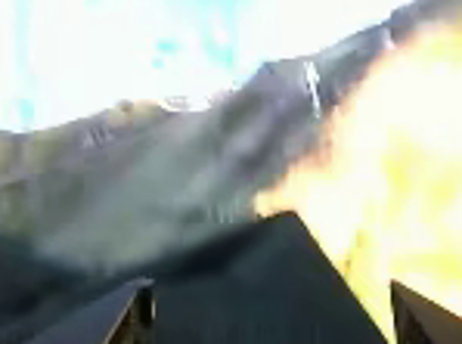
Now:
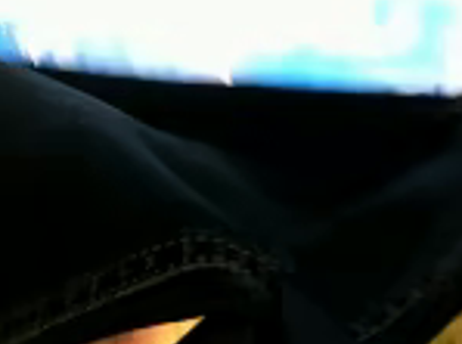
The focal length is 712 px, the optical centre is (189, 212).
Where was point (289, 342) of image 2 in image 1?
on the gripper
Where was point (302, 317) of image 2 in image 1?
on the gripper
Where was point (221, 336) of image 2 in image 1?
on the gripper
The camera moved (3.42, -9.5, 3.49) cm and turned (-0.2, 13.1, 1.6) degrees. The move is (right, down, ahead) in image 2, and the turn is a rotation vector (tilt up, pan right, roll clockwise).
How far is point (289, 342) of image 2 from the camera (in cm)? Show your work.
Match in image 1: it moves with the camera, so can't triangulate
Estimated depth ~ 13.2 cm
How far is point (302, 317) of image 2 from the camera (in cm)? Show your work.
Match in image 1: it moves with the camera, so can't triangulate
Estimated depth ~ 14.1 cm
